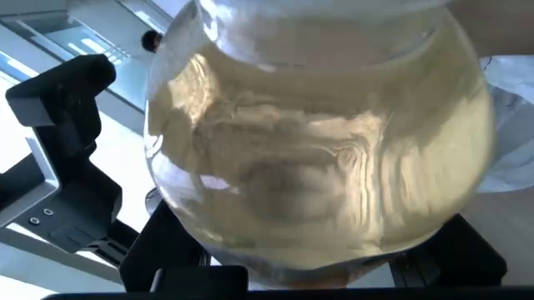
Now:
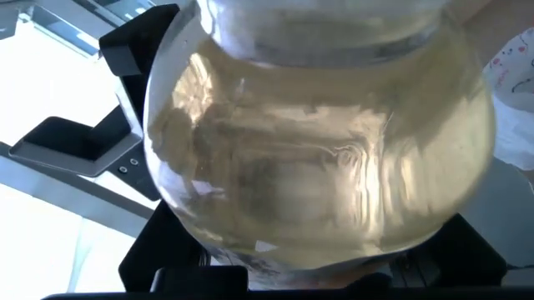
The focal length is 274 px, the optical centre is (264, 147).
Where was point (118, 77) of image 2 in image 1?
[31, 128]
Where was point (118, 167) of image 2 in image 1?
[28, 218]
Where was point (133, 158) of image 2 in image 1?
[47, 208]
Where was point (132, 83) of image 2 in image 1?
[49, 135]
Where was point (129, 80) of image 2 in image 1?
[43, 131]
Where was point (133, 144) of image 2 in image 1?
[51, 195]
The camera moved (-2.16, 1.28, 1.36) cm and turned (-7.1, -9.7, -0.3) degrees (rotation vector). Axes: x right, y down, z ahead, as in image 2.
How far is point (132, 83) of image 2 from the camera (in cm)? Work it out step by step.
Same point in image 1: (49, 135)
Lens distortion: small
Corrected for the turn = (49, 135) rotated by (7.1, 9.7, 0.3) degrees = (114, 103)
Shift in y = 103 - 83 = 20 px
Pixels from centre = 103 - 147 = -44 px
Depth = (focal length * move down - pixels from centre * move ahead) / shift = (274 * 1.28 - (-44) * 1.36) / 20 = (350.72 - (-59.84)) / 20 = 410.56 / 20 = 20.5 cm
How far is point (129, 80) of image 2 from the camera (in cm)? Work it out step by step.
Same point in image 1: (43, 131)
Lens distortion: small
Corrected for the turn = (43, 131) rotated by (7.1, 9.7, 0.3) degrees = (109, 99)
Shift in x = 109 - 129 = -20 px
Pixels from centre = 109 - 264 = -155 px
Depth = (focal length * move right - pixels from centre * move ahead) / shift = (274 * (-2.16) - (-155) * 1.36) / (-20) = (-591.84 - (-210.8)) / (-20) = -381.04 / (-20) = 19.1 cm
